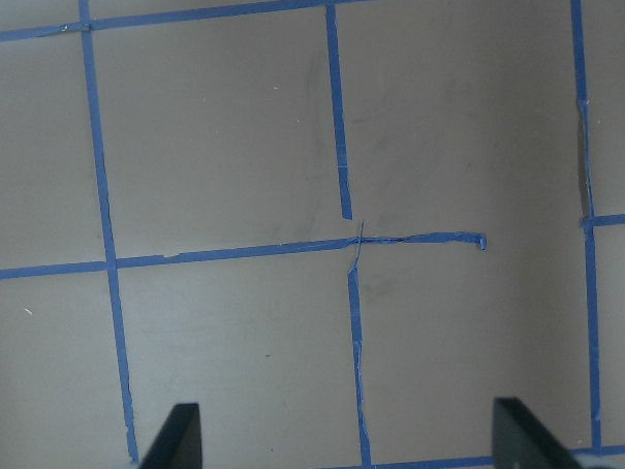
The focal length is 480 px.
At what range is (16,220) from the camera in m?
0.487

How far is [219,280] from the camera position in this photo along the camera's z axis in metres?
0.486

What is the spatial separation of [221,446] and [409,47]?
17.58 inches

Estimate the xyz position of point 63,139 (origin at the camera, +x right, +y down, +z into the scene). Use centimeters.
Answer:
(-25.1, -9.5, 48.1)

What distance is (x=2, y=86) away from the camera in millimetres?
478

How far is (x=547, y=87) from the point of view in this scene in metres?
0.466

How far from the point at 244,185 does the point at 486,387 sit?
0.319 m

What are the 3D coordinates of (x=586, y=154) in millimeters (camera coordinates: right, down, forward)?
(266, -78, 469)

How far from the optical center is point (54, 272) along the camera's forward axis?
19.26 inches

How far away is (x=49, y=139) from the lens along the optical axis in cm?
48.1

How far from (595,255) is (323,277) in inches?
10.60

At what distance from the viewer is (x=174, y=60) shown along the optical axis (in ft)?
1.549

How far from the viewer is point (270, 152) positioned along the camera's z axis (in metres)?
0.476

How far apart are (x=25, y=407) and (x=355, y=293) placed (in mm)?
369

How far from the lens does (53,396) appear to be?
1.636 ft

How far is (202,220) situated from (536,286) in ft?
1.115

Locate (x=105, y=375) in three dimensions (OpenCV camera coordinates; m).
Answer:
(-0.215, 0.147, 0.496)

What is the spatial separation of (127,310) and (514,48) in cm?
46.4
